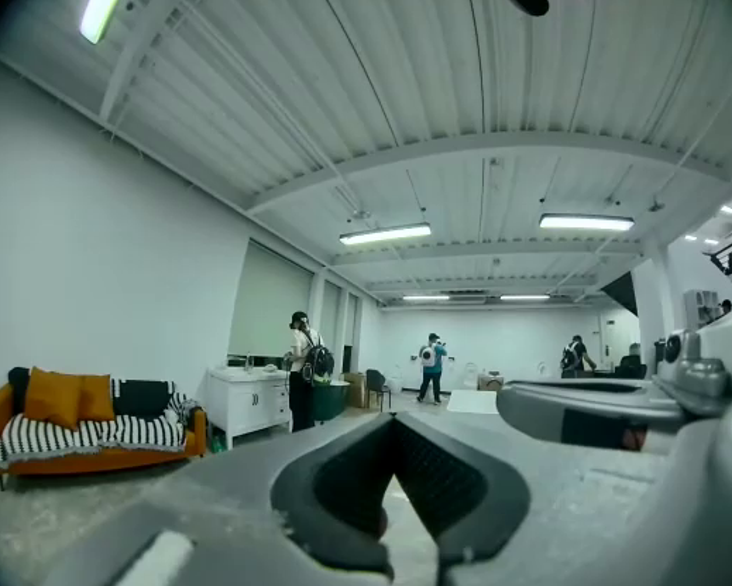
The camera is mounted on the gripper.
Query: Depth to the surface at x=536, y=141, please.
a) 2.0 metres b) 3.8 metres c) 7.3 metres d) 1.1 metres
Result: d
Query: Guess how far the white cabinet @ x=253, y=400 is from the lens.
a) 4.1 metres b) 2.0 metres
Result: b
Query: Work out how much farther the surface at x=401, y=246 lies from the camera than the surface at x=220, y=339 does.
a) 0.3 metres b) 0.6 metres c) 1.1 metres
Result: c
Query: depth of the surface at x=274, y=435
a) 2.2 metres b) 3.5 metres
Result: a
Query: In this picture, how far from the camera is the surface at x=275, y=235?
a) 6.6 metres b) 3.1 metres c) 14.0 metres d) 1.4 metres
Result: b
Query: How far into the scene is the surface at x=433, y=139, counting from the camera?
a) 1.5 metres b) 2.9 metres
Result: a
